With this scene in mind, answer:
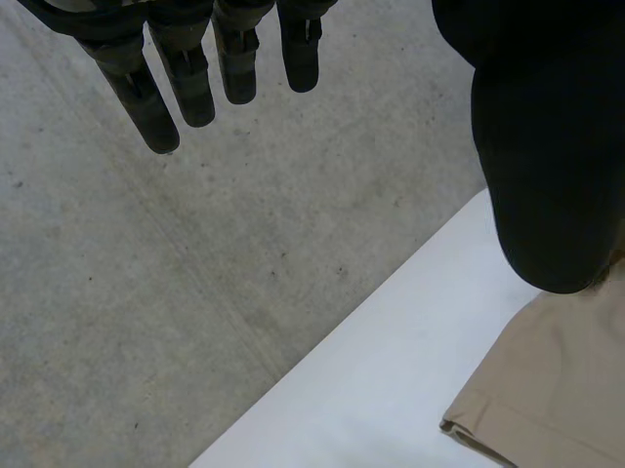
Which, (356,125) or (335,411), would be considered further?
(356,125)

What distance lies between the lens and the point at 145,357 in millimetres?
584

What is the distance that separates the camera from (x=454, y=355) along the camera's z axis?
0.393 metres

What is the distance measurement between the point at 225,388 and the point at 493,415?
44.8cm

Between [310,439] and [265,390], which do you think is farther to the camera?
[265,390]

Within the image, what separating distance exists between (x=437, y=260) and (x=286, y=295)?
10.90 inches

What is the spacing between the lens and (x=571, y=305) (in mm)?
347

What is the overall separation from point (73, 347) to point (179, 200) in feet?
0.887

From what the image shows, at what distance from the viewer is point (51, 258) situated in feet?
1.830

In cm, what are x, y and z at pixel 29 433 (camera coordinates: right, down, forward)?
(-38.3, 26.6, 51.4)

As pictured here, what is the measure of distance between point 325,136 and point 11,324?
608 millimetres

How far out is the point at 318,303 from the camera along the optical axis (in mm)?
713

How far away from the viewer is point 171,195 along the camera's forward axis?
0.642m

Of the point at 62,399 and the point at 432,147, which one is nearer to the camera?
the point at 62,399

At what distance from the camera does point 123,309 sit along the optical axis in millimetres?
584

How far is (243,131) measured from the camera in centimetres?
71.4

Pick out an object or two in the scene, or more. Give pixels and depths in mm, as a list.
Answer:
- cloth (557, 390): 282 mm

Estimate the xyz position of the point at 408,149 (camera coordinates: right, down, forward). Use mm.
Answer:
(215, -198, 864)
